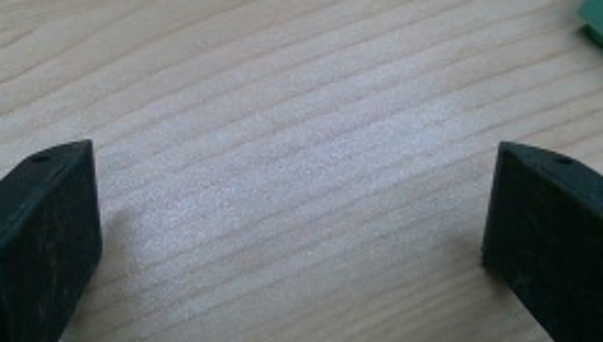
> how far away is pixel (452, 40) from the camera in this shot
It's roughly 133 mm from the lens.
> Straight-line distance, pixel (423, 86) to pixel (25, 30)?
That's roughly 97 mm.
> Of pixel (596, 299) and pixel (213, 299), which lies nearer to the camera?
Pixel (596, 299) sits closer.
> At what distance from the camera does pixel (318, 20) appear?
Roughly 131 mm from the viewpoint.
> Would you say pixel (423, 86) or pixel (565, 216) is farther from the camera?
Pixel (423, 86), by depth.
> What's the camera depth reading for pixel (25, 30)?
About 122 mm.
